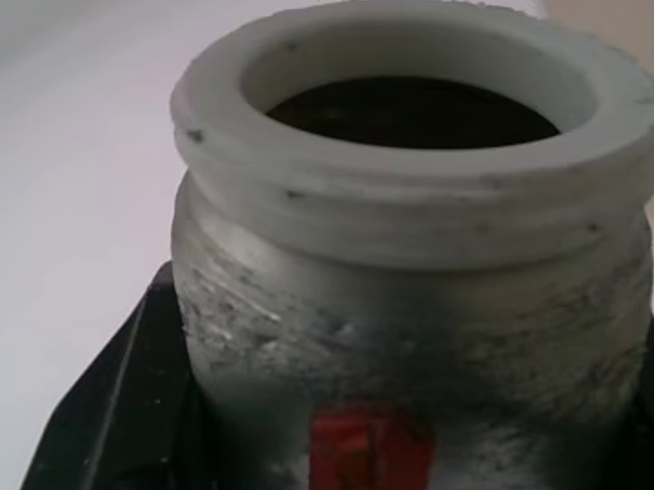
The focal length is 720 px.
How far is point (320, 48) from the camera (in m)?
0.069
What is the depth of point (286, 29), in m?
0.068
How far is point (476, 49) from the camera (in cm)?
6.8
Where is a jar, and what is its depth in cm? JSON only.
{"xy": [415, 329], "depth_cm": 5.6}
